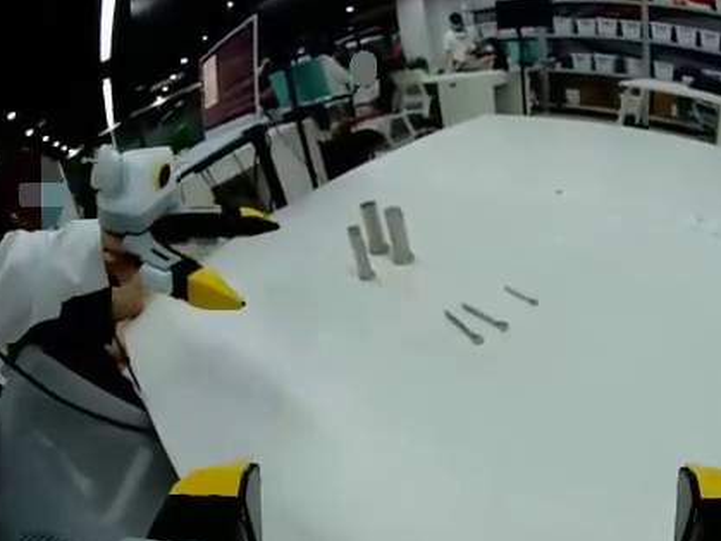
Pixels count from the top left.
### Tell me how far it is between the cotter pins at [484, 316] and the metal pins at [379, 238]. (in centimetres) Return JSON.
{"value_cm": 18.5}

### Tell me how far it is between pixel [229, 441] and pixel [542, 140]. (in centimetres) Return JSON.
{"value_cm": 83.3}

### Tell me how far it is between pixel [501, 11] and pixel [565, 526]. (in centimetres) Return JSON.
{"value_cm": 424.7}

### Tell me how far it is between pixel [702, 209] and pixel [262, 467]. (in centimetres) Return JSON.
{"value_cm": 62.5}

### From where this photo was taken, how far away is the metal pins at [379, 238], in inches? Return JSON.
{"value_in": 17.6}

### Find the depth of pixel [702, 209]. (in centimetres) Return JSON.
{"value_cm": 35.1}

